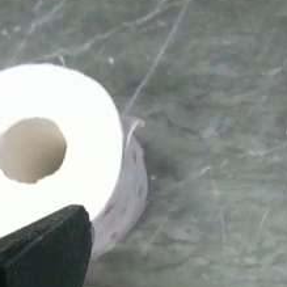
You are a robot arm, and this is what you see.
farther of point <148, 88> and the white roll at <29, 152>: point <148, 88>
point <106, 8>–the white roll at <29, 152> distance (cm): 17.9
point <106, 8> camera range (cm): 46.8
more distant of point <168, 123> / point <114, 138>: point <168, 123>
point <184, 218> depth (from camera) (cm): 40.9
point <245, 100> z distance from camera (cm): 43.0
